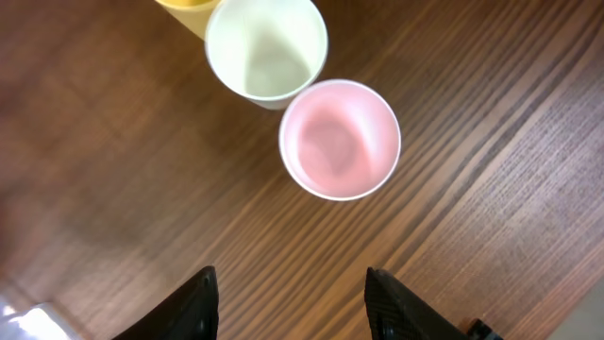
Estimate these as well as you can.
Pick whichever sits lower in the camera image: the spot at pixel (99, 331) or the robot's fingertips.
The spot at pixel (99, 331).
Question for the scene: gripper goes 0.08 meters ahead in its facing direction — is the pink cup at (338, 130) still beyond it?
Yes.
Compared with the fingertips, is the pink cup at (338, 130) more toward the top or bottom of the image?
Top.
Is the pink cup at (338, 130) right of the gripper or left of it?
Right.
